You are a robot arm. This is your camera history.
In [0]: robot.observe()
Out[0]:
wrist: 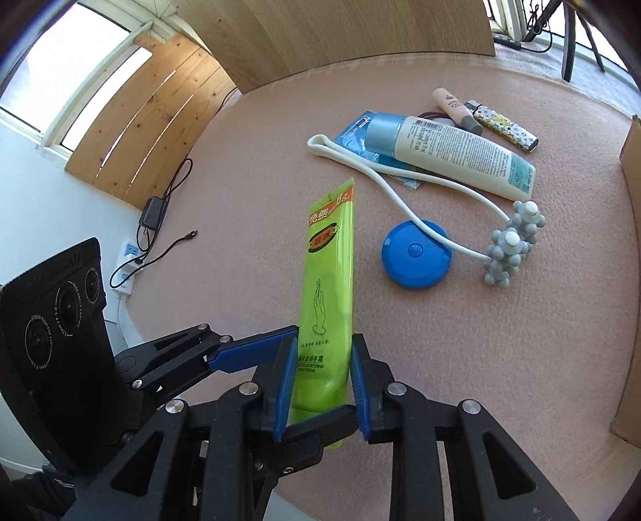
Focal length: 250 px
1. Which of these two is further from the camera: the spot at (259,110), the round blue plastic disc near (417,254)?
The spot at (259,110) is the farther one.
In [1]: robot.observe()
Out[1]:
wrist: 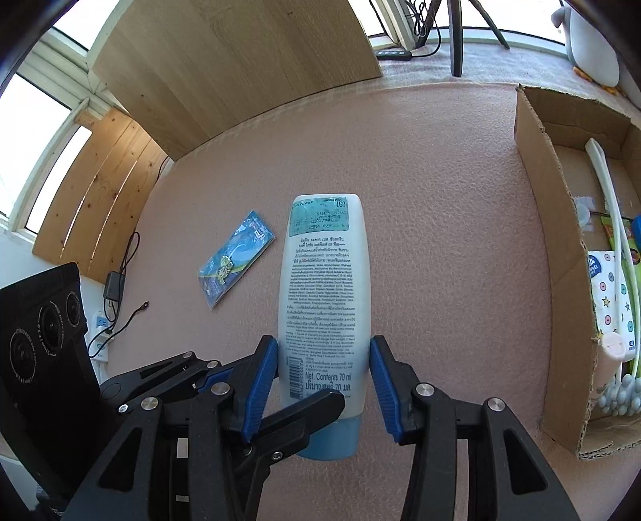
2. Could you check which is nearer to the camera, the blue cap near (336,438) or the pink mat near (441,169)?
The blue cap is nearer.
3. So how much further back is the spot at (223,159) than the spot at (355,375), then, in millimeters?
It's 264 mm deeper.
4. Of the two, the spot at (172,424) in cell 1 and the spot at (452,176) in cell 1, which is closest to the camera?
The spot at (172,424) in cell 1 is nearer.
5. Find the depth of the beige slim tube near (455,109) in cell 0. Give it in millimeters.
The beige slim tube near (455,109) in cell 0 sits about 160 mm away.
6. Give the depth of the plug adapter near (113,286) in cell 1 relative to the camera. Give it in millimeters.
Roughly 415 mm from the viewpoint.
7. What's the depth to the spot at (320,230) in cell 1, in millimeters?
Its depth is about 118 mm.
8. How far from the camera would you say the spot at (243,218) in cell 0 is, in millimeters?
Roughly 277 mm.
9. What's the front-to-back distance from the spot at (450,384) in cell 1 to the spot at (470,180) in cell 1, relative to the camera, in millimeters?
Estimated 33 mm.
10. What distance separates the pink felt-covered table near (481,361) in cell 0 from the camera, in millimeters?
Somewhere near 127 mm.
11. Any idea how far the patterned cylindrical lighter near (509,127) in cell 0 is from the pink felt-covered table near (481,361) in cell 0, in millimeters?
My estimate is 198 mm.
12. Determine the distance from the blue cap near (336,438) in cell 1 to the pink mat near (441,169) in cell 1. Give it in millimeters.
approx 219 mm
